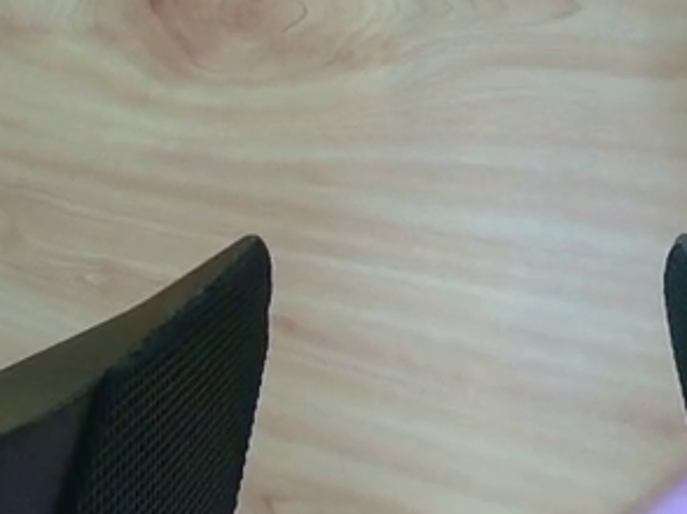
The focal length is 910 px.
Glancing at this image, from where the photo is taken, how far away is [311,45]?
28.0 centimetres

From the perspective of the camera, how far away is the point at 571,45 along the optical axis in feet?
0.772

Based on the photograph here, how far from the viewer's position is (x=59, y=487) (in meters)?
0.082

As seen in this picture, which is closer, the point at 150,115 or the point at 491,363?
the point at 491,363

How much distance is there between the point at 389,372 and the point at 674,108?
124 millimetres

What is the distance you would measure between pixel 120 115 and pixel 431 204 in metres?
0.124

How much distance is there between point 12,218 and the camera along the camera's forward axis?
0.373 meters

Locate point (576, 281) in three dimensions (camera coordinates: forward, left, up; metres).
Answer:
(0.252, -0.066, -0.007)

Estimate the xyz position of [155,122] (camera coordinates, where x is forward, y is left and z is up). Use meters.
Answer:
(0.322, 0.064, 0.047)

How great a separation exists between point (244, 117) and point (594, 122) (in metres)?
0.119

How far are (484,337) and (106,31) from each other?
170 mm

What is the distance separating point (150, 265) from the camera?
339mm

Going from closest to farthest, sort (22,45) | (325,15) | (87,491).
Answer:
(87,491)
(325,15)
(22,45)

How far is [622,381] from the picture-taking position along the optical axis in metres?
0.253

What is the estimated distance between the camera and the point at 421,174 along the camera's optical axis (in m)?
0.270

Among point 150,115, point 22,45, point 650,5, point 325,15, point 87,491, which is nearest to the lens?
point 87,491

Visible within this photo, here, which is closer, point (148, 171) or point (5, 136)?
point (148, 171)

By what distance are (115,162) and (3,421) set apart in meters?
0.265

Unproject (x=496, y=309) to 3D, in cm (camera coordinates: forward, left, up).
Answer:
(26.9, -4.6, -1.5)

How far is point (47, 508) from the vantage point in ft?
0.263

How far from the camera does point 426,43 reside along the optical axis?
25.8 centimetres

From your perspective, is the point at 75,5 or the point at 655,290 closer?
the point at 655,290

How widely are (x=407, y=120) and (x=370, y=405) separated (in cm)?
9.5
